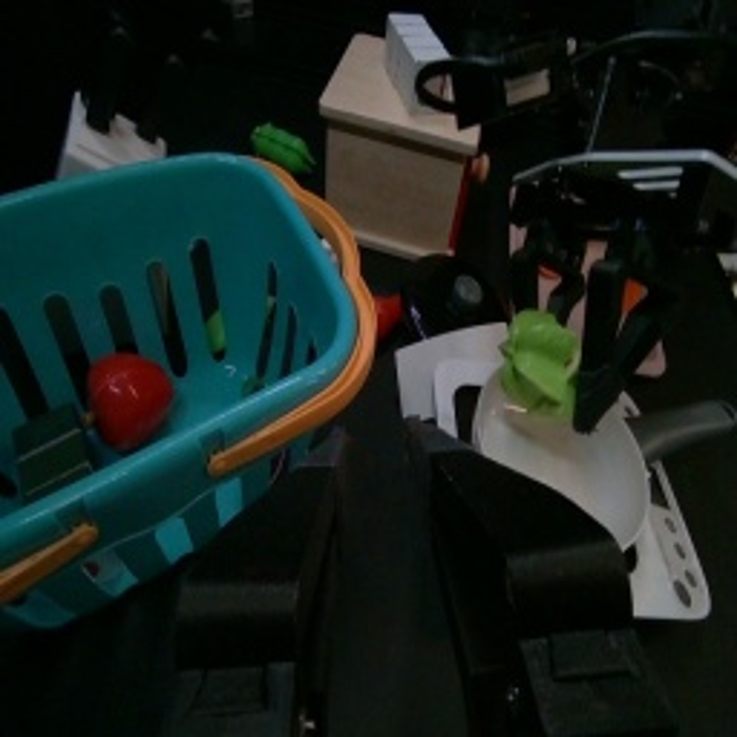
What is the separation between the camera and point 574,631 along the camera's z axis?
73mm

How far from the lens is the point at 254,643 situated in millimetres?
69

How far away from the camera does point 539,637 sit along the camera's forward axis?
73 mm
